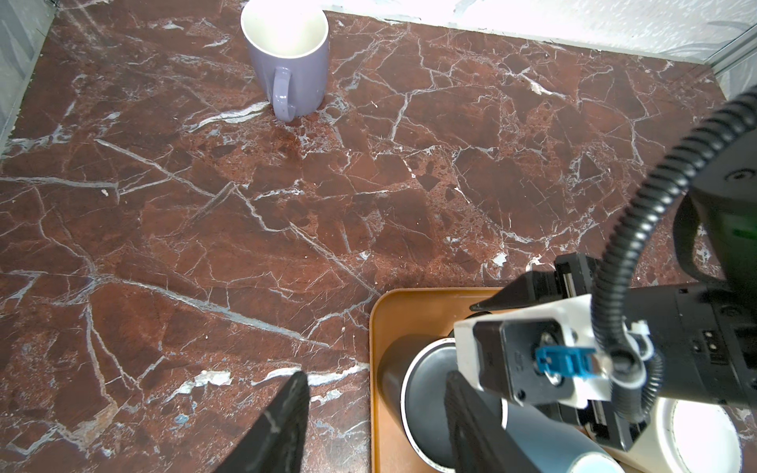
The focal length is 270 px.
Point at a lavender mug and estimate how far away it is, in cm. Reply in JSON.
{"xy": [285, 28], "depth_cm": 30.9}
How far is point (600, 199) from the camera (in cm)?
39.4
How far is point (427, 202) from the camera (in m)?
0.342
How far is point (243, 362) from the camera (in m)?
0.258
